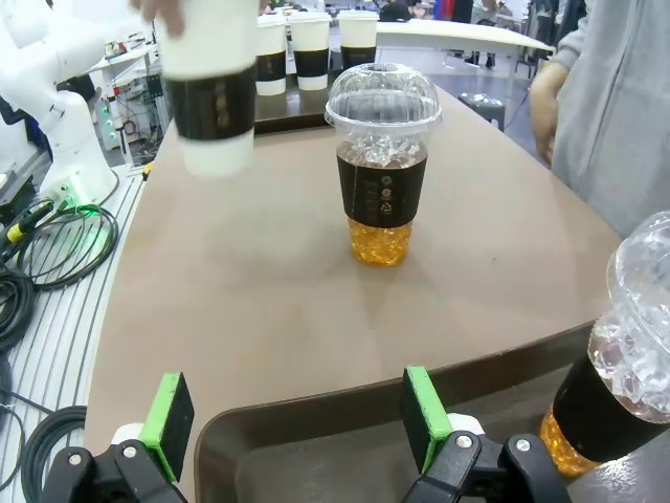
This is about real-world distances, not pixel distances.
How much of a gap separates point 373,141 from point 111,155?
306.3 centimetres

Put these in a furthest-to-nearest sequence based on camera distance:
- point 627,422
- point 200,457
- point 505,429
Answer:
1. point 505,429
2. point 200,457
3. point 627,422

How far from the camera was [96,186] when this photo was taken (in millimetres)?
718

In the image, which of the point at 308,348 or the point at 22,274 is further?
the point at 22,274

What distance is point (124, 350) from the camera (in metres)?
0.29

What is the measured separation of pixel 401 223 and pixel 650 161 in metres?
0.36

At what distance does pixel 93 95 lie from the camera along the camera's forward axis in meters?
2.47

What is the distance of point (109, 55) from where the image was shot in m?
1.79

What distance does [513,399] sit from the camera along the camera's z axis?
245 millimetres

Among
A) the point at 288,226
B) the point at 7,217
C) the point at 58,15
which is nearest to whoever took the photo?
the point at 288,226

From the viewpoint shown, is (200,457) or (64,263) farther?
(64,263)

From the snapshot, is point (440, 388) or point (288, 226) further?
point (288, 226)

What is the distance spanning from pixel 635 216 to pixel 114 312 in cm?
62.8

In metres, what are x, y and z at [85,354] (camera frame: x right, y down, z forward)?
(-0.355, 0.133, 0.447)

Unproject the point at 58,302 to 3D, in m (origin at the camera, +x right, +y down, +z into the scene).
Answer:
(-0.472, 0.070, 0.524)

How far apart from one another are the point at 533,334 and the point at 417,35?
6.099ft

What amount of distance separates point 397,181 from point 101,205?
2.370ft

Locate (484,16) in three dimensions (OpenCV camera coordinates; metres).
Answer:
(2.020, -3.321, 4.119)

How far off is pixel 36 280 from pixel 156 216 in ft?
1.21

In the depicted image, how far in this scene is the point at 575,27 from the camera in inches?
72.82

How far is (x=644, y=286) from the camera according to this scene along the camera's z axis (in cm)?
12.0

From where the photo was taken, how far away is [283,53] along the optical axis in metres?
0.69

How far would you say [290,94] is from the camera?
744mm
